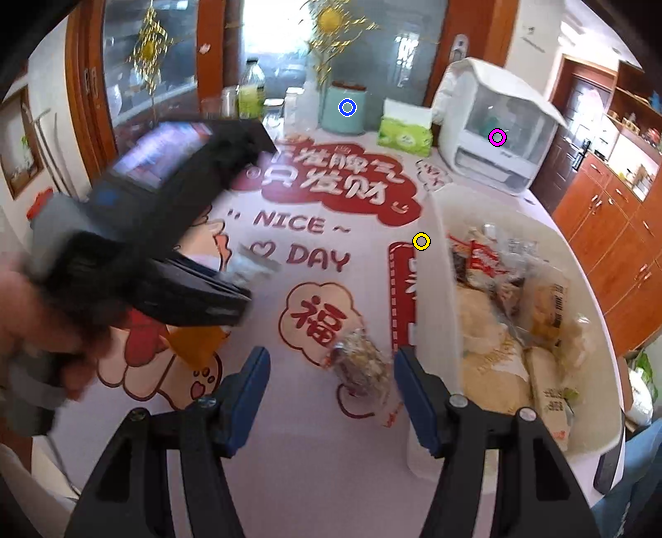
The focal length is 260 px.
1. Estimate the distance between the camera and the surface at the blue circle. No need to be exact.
490 millimeters.
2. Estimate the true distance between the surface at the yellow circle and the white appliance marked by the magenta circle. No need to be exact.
406 millimeters.
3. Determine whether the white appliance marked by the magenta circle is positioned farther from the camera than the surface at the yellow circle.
Yep.
